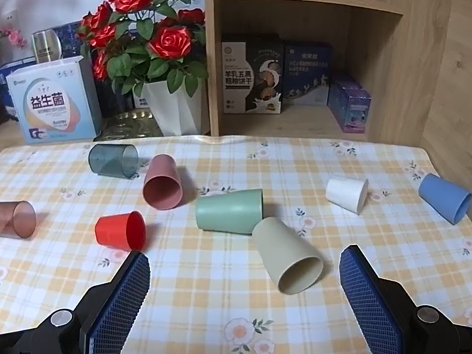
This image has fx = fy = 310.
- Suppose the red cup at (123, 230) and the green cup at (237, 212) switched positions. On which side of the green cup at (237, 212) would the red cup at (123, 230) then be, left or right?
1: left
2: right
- 2
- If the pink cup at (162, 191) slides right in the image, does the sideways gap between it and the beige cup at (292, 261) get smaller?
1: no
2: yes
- 2
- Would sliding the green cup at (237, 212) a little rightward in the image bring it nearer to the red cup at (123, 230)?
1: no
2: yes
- 1
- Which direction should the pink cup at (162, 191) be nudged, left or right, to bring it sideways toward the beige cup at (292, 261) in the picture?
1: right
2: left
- 1
